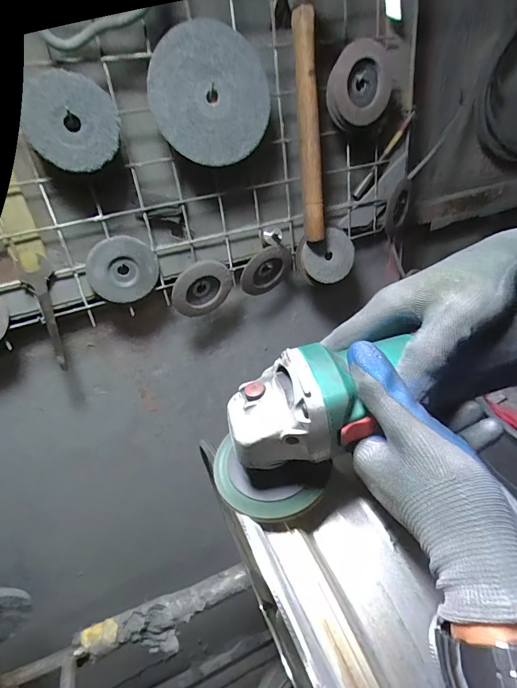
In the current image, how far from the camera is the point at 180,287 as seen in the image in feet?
1.77

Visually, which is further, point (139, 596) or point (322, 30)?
point (139, 596)

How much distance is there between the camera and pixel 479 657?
0.18 meters

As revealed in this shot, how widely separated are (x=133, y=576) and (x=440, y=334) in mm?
821

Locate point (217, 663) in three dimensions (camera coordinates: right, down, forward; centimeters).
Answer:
(-11.2, 86.3, 103.0)

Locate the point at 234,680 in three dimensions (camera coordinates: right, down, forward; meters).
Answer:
(-0.065, 0.920, 1.042)

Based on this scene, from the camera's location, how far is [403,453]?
226 millimetres

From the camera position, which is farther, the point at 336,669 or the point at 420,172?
the point at 420,172

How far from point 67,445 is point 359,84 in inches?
27.76

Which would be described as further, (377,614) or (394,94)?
(394,94)

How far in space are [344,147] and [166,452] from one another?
603mm

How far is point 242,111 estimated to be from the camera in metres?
0.47

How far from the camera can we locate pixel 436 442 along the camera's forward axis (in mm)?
218

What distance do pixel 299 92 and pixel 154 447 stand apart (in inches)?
24.01

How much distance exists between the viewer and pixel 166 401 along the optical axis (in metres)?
0.69

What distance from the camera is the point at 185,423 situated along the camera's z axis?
2.356 feet

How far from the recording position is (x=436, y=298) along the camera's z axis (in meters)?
0.27

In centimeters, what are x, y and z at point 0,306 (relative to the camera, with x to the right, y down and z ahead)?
(-32.5, -4.7, 48.0)

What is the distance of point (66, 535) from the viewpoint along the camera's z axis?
70.6cm

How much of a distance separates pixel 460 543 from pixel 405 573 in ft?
0.34

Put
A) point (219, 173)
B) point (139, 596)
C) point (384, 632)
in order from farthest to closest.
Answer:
point (139, 596)
point (219, 173)
point (384, 632)

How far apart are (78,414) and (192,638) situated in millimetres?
785

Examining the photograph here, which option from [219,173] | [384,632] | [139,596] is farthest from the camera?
[139,596]
